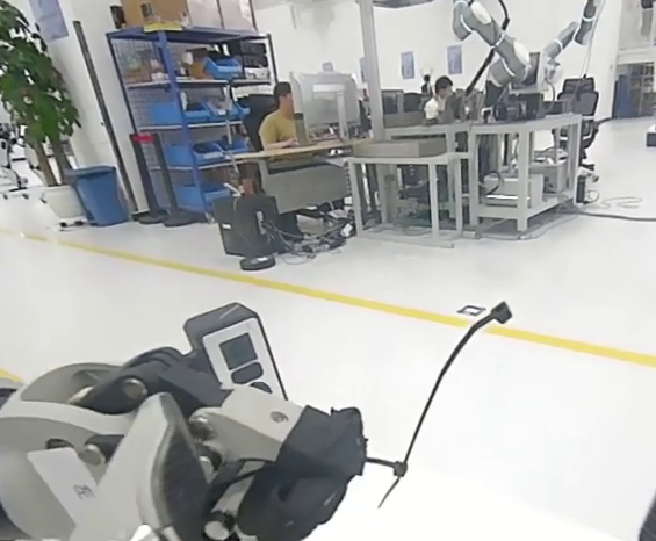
Input: Which of the two, pixel column 135, row 448 or pixel column 245, row 280, is further from the camera?
a. pixel column 135, row 448 b. pixel column 245, row 280
Output: b. pixel column 245, row 280
Input: depth of pixel column 214, row 171 relative to pixel column 484, row 484, how much more
a. 380 cm b. 679 cm c. 213 cm
Output: a. 380 cm
Input: What's the spatial distance between pixel column 484, row 484 and pixel column 214, row 171?
a. 432 cm b. 296 cm
Output: a. 432 cm
Input: farther from camera: pixel column 245, row 324 or pixel column 523, row 113?
a. pixel column 245, row 324 b. pixel column 523, row 113
Output: b. pixel column 523, row 113
Input: I'd like the distance from the camera to pixel column 570, row 134.
a. 120 cm b. 406 cm c. 221 cm d. 65 cm
Output: b. 406 cm
